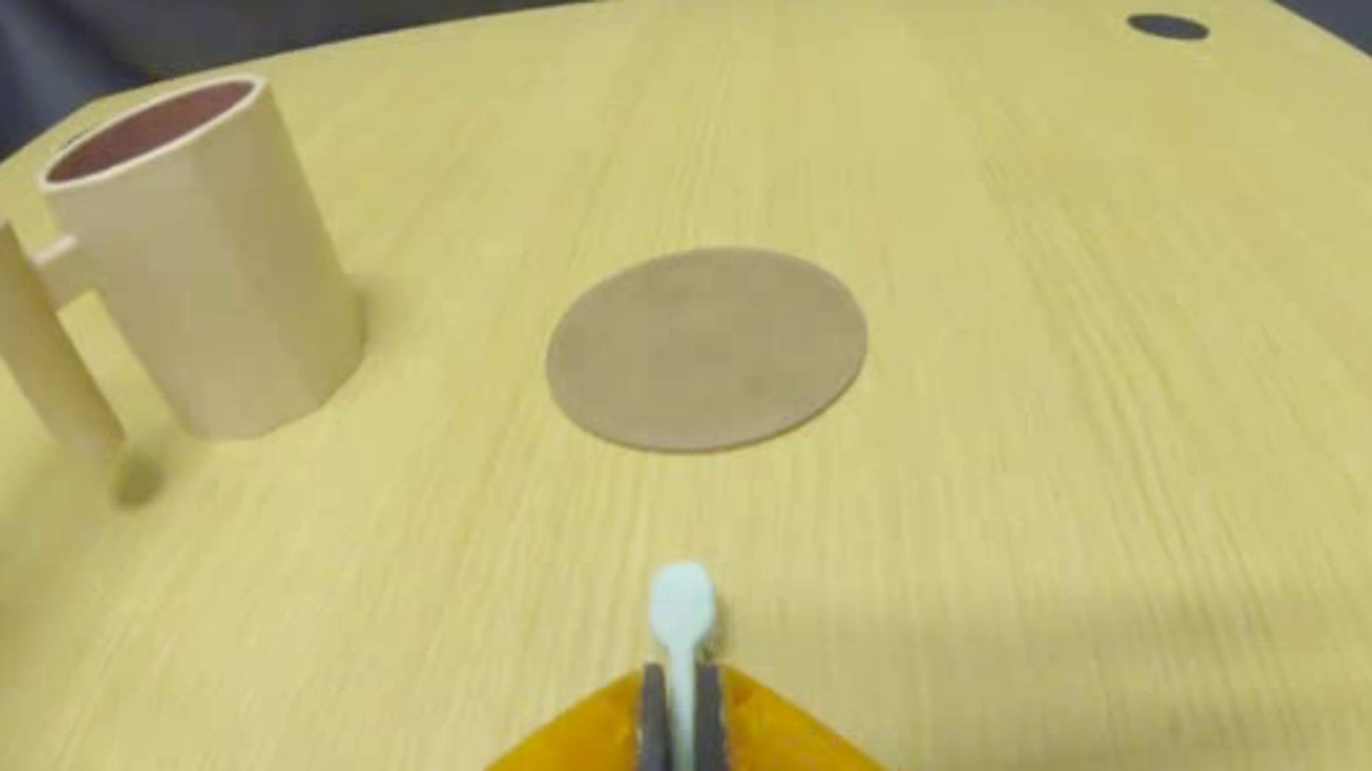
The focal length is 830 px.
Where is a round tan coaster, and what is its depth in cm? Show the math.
Position in the image: (706, 347)
Edges: (547, 369), (864, 330)
Size in the image = sqrt((864 - 547)**2 + (369 - 330)**2) = 319 px
Actual size ~ 8.9 cm
Distance from the camera = focal length * actual size / size in the image = 830 * 8.9 / 319 = 23.2 cm
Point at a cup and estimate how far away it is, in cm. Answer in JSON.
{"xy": [175, 191], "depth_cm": 17.6}
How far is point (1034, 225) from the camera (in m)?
0.265
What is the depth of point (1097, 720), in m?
0.125
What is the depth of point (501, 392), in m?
0.227
